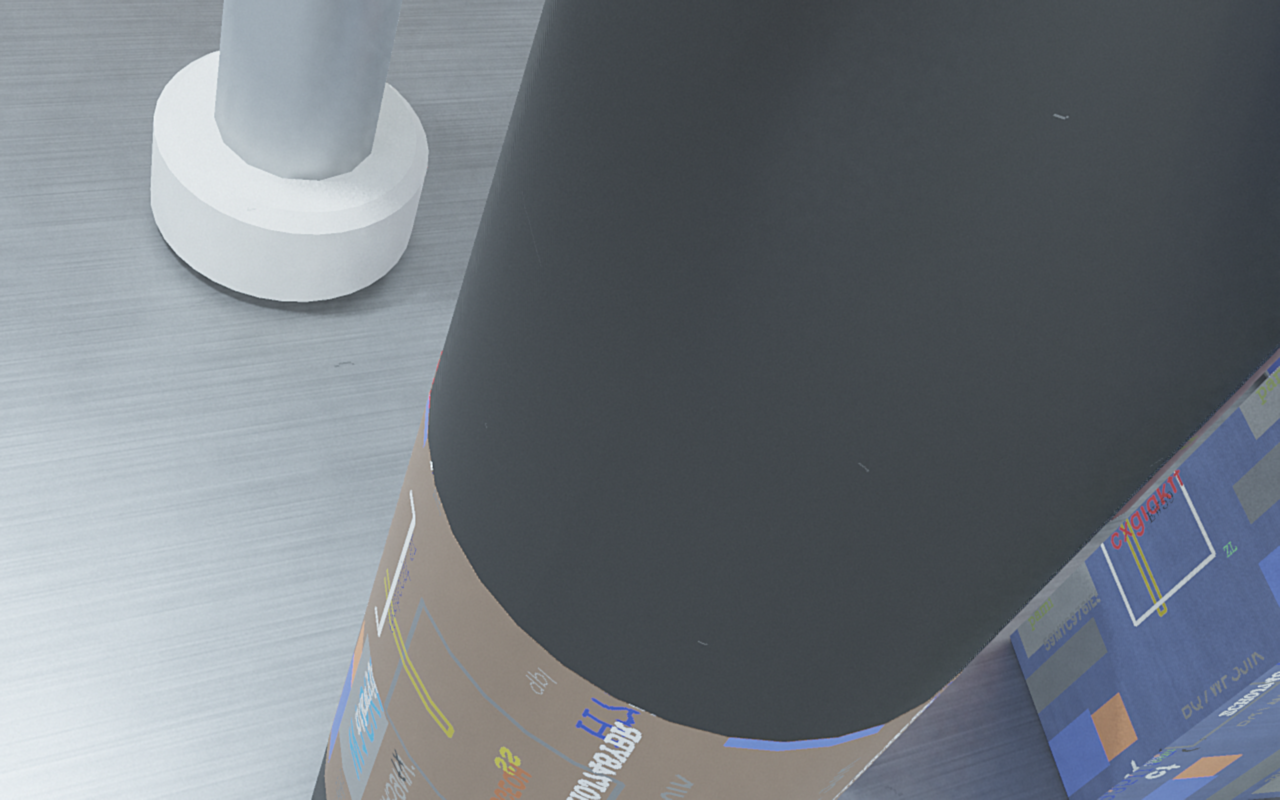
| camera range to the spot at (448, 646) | 205 mm |
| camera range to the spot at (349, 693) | 261 mm |
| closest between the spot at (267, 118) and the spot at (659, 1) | the spot at (659, 1) |
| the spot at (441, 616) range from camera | 204 mm |
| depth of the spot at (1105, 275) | 126 mm |
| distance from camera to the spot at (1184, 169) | 123 mm |
